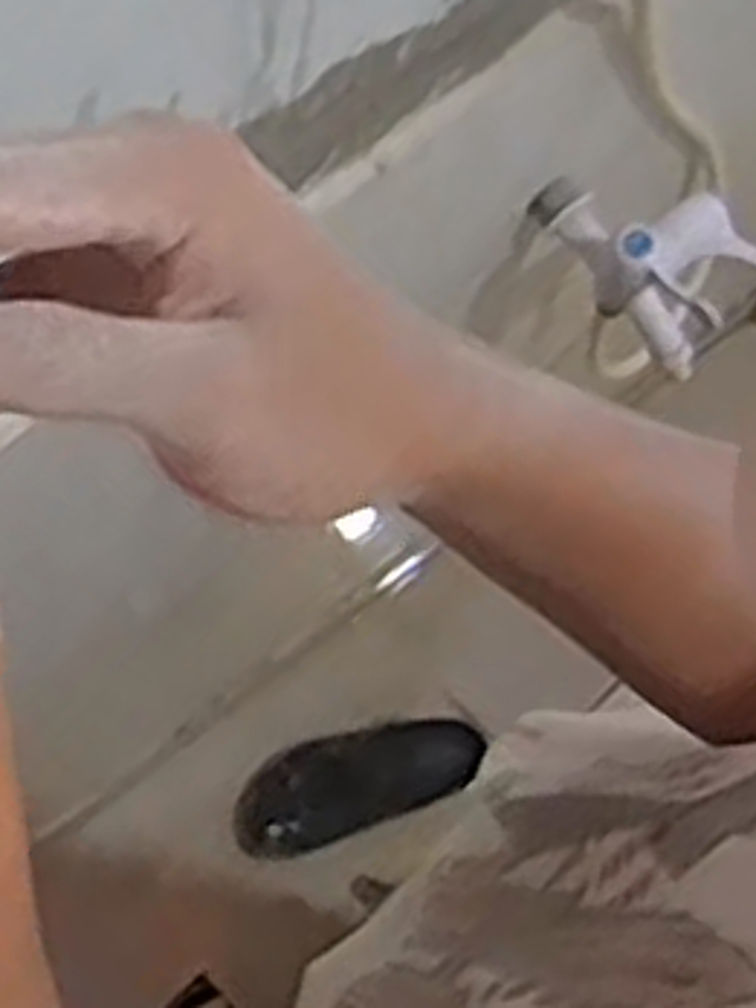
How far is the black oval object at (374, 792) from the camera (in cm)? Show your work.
Opposite edges: (232, 829), (480, 730)
Actual size ≈ 28.8 cm
Size in pixels = √((480 - 232)² + (829 - 730)²) = 267 px
Focal length ≈ 1750 px
Depth = focal length · actual size / size in pixels = 1750 · 28.8 / 267 = 188.8 cm
